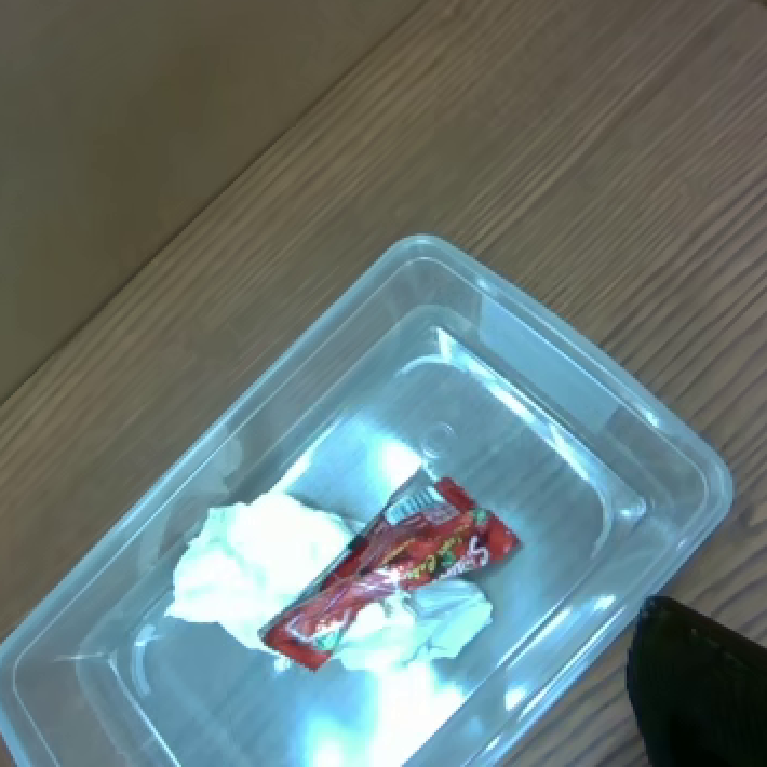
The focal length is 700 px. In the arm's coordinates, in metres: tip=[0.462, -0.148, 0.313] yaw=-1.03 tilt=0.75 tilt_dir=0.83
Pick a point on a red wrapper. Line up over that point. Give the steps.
Red wrapper: at (433, 539)
Spot straight below the gripper: (434, 594)
Error right in the picture ≈ 0.000 m
Error up in the picture ≈ 0.028 m
Picture right, in the arm's axes = (cos(yaw), sin(yaw)) = (cos(-1.03), sin(-1.03)) = (0.515, -0.857)
Picture up, in the arm's axes = (-sin(yaw), cos(yaw)) = (0.857, 0.515)
Move = error right · picture right + error up · picture up = 0.000 · (0.515, -0.857) + 0.028 · (0.857, 0.515) = (0.024, 0.014) m
Goal = tip + move = (0.462, -0.148) + (0.024, 0.014) = (0.486, -0.134) m
Length of the move = √(0.024² + 0.014²) = 0.028 m
Lined up to begin with (within 0.02 m)? 0.028 ≥ 0.02, so no
